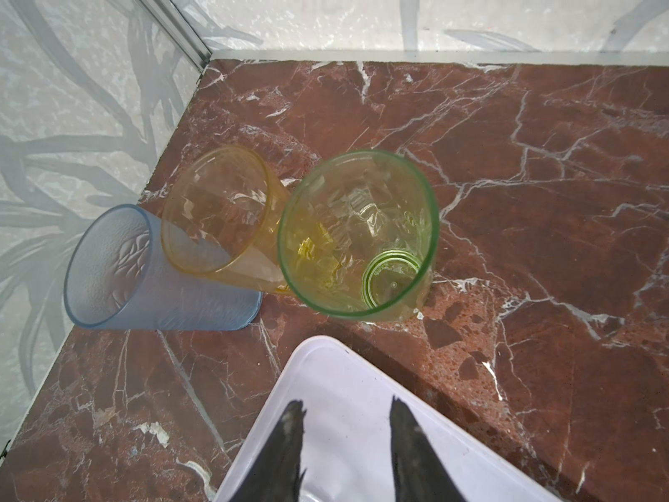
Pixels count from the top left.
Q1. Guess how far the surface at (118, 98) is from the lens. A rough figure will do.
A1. 46 centimeters.

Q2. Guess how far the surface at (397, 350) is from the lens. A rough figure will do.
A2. 25 centimeters.

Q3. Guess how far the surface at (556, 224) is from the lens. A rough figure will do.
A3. 23 centimeters.

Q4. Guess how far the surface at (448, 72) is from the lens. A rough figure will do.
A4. 31 centimeters.

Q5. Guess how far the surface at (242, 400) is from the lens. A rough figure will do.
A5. 29 centimeters.

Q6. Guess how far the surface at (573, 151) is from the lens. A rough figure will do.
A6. 24 centimeters.

